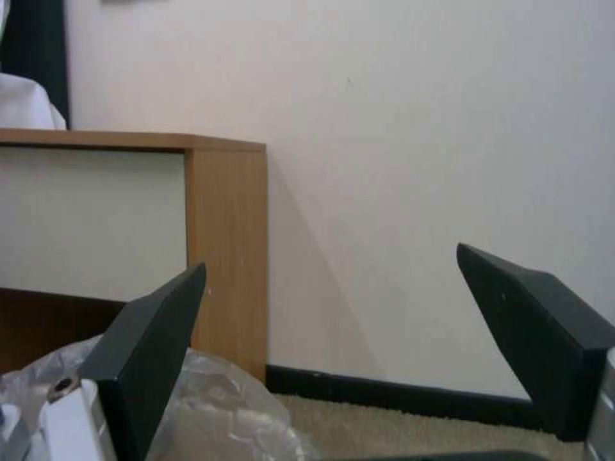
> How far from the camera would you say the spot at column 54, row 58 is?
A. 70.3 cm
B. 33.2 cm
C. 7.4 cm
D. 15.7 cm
A
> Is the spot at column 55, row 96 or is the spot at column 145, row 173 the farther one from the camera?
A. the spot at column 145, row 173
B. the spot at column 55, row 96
B
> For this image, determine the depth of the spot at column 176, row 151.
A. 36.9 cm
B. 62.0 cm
A
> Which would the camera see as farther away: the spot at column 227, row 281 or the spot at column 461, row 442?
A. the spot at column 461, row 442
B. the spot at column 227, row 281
A
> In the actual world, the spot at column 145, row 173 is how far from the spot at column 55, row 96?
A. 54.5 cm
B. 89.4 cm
A
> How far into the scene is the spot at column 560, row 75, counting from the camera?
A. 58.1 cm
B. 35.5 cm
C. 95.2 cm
A
